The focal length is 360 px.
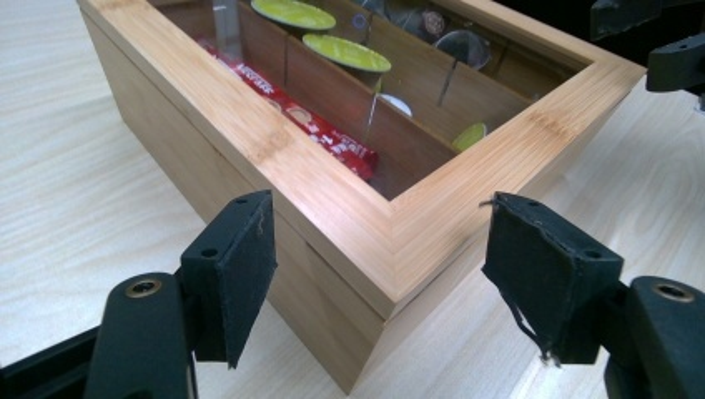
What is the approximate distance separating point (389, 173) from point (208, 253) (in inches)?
5.01

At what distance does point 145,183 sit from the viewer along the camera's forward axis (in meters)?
0.212

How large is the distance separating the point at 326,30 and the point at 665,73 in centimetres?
18.2

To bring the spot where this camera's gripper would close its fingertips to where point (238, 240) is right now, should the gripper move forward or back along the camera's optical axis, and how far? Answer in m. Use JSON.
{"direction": "back", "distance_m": 0.041}

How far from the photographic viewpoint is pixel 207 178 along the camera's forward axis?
15.9 cm

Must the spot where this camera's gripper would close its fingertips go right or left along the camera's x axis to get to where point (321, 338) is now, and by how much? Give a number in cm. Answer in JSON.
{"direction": "left", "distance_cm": 2.2}

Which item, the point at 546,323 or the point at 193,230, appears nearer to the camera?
the point at 546,323

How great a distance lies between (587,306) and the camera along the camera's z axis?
67 mm

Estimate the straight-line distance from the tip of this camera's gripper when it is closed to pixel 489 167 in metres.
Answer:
0.046

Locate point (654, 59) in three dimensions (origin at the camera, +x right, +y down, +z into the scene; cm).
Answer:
(15.1, -7.1, 18.0)

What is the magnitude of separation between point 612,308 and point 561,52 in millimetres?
205

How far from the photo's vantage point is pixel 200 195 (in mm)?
180

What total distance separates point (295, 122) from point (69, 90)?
19.5 centimetres

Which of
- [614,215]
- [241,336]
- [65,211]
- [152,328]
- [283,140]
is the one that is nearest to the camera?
[152,328]

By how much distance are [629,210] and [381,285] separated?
251 millimetres

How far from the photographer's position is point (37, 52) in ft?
0.938

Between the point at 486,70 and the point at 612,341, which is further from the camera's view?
the point at 486,70

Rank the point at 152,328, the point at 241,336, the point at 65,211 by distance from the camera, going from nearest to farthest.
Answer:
the point at 152,328 < the point at 241,336 < the point at 65,211

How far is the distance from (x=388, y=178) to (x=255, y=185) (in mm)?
84

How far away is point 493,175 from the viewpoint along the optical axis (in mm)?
126

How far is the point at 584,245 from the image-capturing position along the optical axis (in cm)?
6.9

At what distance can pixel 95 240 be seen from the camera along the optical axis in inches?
7.22

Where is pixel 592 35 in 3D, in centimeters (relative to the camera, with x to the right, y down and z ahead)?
(16.1, -11.0, 24.0)

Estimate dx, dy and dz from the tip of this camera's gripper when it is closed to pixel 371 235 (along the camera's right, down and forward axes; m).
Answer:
(-0.004, 0.003, -0.012)

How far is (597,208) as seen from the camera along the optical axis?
252 millimetres

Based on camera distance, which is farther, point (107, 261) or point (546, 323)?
point (107, 261)

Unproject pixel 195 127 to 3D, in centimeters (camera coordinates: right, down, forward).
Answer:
(-6.1, -2.8, 13.9)
